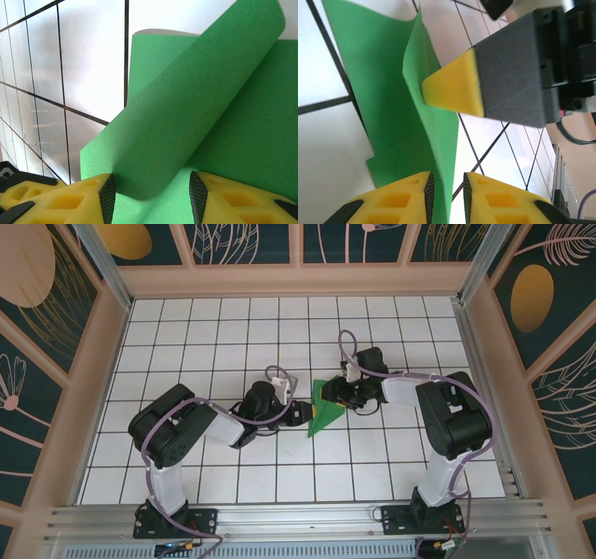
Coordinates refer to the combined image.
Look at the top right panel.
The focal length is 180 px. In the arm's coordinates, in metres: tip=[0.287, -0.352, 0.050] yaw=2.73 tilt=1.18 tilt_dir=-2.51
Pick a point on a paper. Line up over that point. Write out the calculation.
Paper: at (381, 84)
Going straight down, the gripper lands at: (398, 185)
Gap right in the picture ≈ -0.024 m
Gap up in the picture ≈ 0.064 m
Picture right, in the arm's axes = (cos(yaw), sin(yaw)) = (cos(2.73), sin(2.73)) = (-0.916, 0.400)
Picture up, in the arm's axes = (-sin(yaw), cos(yaw)) = (-0.400, -0.916)
Move = gap right * picture right + gap up * picture up = -0.024 * (-0.916, 0.400) + 0.064 * (-0.400, -0.916) = (-0.004, -0.068) m
New position = tip + move = (0.287, -0.352) + (-0.004, -0.068) = (0.283, -0.420) m
Distance to move = sqrt((-0.004)^2 + (-0.068)^2) = 0.068 m
Lined up already (within 0.02 m)? 0.068 >= 0.02, so no
